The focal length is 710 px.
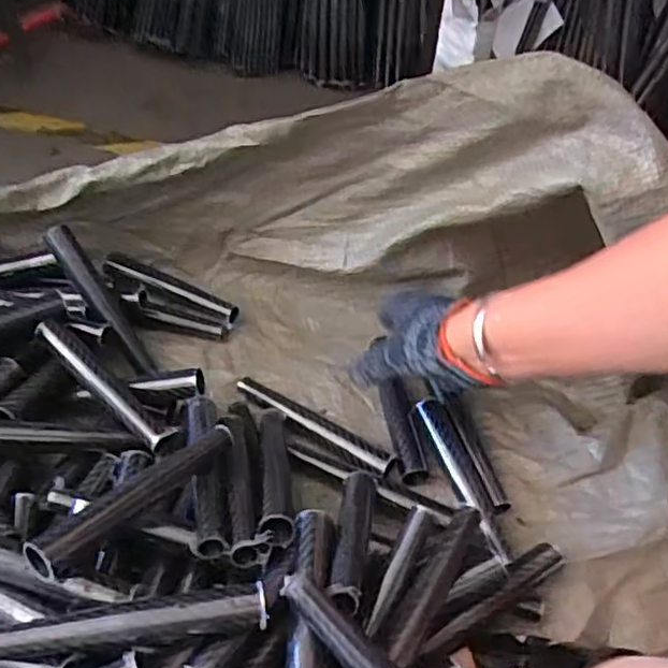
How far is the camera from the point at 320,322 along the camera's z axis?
2.251 ft

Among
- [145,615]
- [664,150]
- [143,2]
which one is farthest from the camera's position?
[143,2]

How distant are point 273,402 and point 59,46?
653 millimetres

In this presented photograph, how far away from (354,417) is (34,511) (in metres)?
0.27

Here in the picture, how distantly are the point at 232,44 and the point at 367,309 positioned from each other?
746 mm

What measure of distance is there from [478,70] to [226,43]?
83.7 centimetres

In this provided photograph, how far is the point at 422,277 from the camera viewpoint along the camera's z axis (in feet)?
2.04

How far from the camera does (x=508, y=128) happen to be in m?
0.51

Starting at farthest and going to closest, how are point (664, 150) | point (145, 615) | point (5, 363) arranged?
point (5, 363), point (664, 150), point (145, 615)

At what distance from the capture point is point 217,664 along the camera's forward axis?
0.37 metres

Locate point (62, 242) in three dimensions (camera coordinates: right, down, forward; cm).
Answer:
(-22.2, -7.5, 57.8)

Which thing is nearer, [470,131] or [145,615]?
[145,615]

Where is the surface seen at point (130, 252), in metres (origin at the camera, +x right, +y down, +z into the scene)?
(-0.196, -0.078, 0.682)

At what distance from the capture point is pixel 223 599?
383mm

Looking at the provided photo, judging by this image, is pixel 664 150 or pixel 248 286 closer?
pixel 664 150

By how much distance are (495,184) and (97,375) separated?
33.6cm

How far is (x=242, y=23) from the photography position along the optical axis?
1.17m

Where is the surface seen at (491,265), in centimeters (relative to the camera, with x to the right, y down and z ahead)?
(13.3, -5.7, 60.9)

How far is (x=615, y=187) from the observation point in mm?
483

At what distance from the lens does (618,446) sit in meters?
0.58

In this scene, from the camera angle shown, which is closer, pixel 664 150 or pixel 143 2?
pixel 664 150

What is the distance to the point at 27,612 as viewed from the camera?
390 mm

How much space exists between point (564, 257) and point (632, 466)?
0.18m
